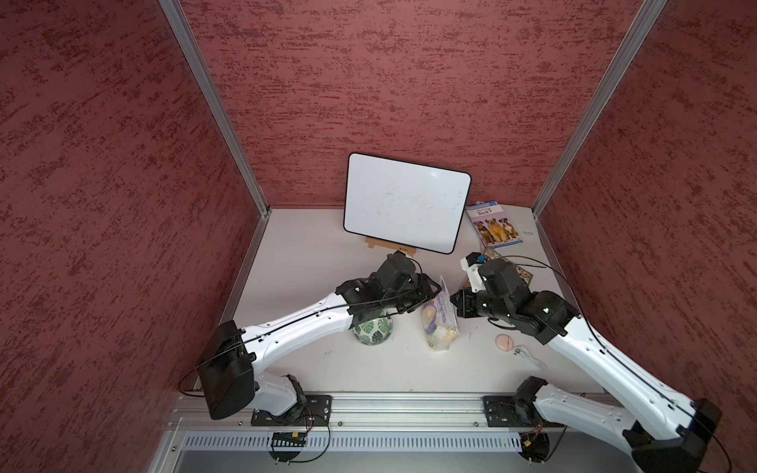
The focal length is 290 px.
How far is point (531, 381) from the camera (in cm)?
68.6
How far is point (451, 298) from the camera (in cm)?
73.5
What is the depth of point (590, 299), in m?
0.95
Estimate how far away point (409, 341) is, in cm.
87.1
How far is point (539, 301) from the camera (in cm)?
50.9
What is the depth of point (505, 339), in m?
0.87
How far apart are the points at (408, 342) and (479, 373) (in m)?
0.22
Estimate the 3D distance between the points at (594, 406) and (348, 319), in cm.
49.6
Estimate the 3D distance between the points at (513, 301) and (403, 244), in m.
0.56
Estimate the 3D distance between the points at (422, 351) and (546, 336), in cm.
44.4
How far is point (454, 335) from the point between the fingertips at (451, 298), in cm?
11.6
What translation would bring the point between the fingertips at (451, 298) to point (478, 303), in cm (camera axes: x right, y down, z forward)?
3.4, -1.5, -11.9
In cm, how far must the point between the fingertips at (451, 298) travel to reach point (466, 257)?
12.6
